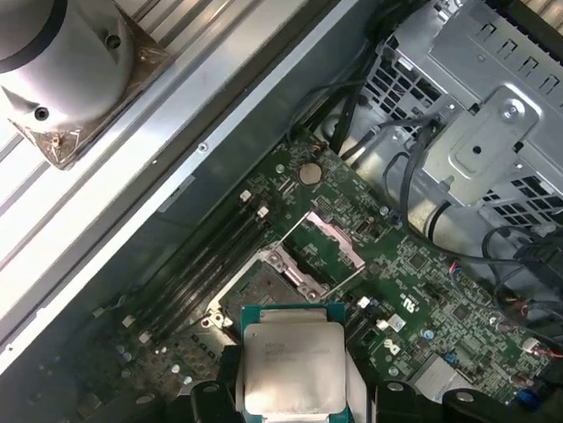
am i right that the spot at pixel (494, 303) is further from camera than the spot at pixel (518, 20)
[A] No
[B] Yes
B

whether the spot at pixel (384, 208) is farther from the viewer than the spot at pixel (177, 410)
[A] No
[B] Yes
B

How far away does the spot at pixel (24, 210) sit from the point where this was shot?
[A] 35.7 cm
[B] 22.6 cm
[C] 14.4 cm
A

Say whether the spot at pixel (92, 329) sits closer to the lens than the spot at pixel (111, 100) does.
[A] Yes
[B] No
A

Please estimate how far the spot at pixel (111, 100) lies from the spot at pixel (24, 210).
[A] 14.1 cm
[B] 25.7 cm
A

